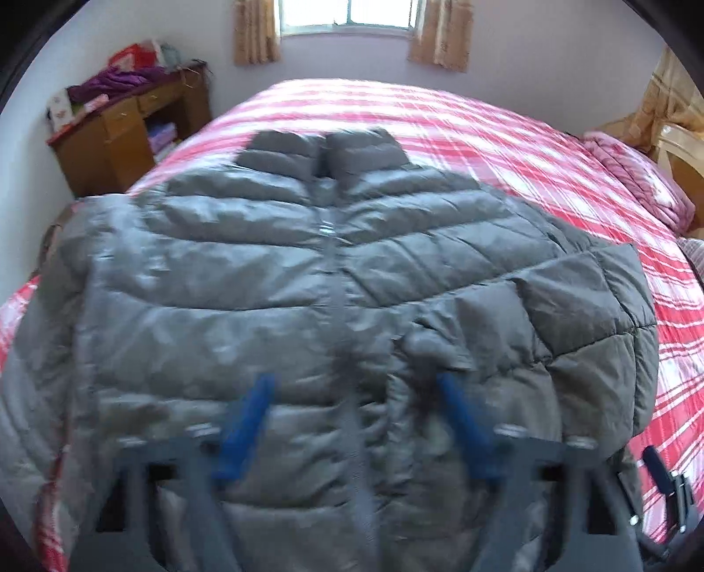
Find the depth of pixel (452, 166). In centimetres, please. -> Roughly 37.1 centimeters from the viewpoint.
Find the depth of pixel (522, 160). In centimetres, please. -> Roughly 45.0 centimeters from the viewpoint.
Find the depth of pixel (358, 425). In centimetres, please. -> Roughly 13.2 centimeters from the viewpoint.
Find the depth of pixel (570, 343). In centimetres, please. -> Roughly 15.3 centimeters from the viewpoint.
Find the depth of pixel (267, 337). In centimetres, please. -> Roughly 16.3 centimeters from the viewpoint.
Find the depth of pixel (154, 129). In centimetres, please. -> Roughly 107.9 centimeters from the viewpoint.
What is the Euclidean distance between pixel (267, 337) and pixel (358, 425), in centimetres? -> Estimated: 7.7 centimeters.
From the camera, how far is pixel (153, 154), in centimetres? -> 107.4 centimeters, roughly.
